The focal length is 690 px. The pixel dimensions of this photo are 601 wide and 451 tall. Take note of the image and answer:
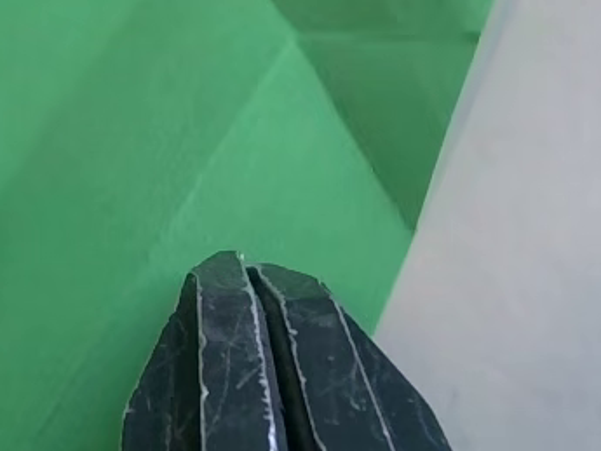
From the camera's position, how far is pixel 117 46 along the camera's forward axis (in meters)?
0.13

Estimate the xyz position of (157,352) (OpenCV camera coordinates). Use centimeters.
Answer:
(-1.6, 1.4, 7.3)

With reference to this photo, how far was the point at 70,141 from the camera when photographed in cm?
12.3

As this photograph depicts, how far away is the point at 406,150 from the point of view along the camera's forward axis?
121mm

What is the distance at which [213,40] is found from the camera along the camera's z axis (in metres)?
0.13

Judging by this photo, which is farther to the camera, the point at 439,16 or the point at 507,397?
the point at 439,16

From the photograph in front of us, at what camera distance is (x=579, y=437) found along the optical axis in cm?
9.5

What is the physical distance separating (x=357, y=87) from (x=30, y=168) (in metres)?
0.06

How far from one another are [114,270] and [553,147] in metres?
0.07

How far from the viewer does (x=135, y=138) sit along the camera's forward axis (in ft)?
0.40

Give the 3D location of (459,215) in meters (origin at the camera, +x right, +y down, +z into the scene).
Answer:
(0.025, -0.002, 0.114)

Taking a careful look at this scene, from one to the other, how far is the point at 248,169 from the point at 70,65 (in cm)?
4.6

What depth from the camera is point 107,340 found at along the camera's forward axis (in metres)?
0.10

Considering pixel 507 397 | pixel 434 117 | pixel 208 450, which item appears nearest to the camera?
pixel 208 450

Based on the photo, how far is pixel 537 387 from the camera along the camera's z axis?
9.9 centimetres

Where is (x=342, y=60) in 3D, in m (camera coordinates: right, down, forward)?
(0.008, -0.031, 0.130)

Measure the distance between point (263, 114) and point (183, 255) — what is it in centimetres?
3.3

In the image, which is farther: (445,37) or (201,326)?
(445,37)

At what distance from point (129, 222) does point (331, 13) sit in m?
0.06

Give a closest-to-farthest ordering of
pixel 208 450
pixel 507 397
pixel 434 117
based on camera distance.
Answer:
pixel 208 450
pixel 507 397
pixel 434 117

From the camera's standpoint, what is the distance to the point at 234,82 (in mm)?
127

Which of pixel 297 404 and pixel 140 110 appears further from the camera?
pixel 140 110
